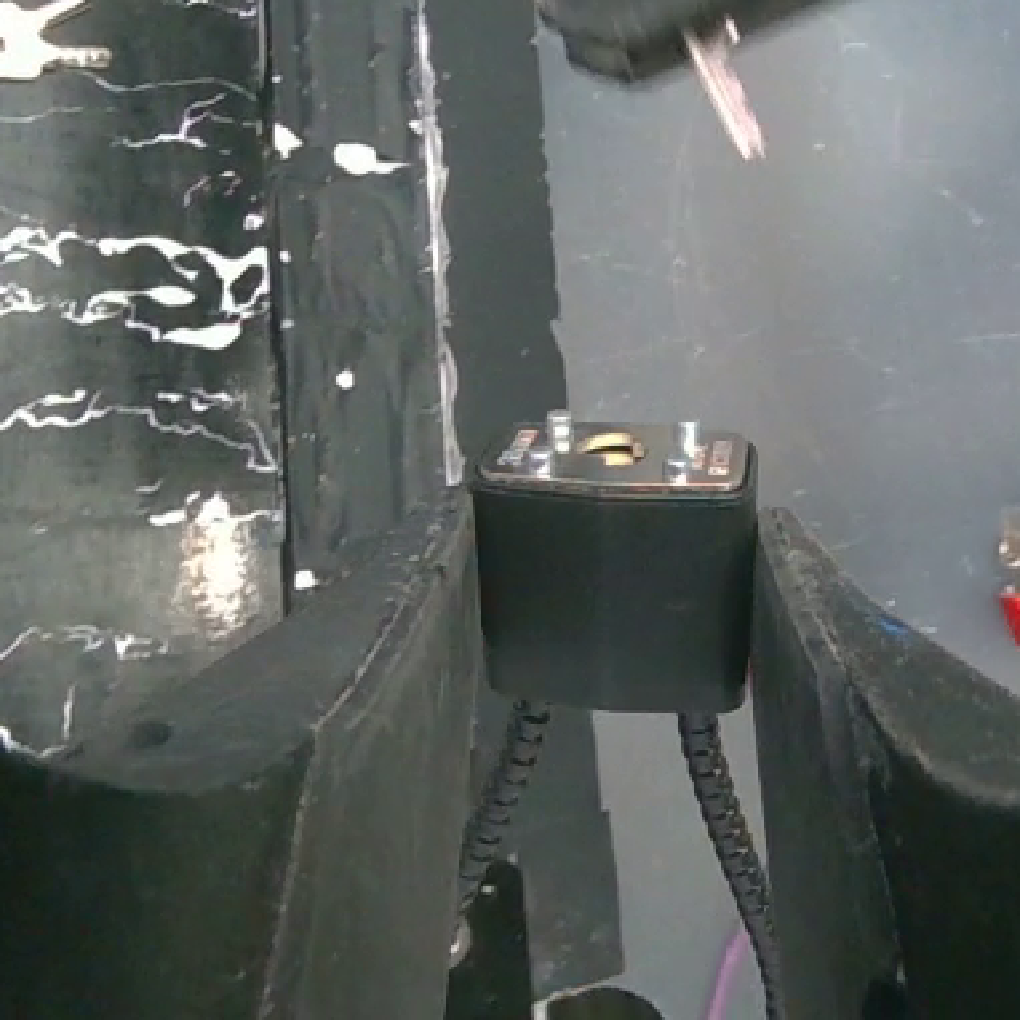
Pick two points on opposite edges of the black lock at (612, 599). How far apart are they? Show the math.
Physical size ≈ 3.4 cm
Edge pixels: (612, 425), (612, 708)
Size in pixels = 708 − 425 = 283 px
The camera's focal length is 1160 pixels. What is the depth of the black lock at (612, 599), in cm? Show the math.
Depth = focal length × physical size / size in pixels = 1160 × 3.4 / 283 = 13.9 cm
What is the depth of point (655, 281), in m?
0.528
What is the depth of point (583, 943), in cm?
45.7
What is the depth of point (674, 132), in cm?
54.7
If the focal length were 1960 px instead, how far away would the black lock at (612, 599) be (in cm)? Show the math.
Depth = focal length × physical size / size in pixels = 1960 × 3.4 / 283 = 23.5 cm
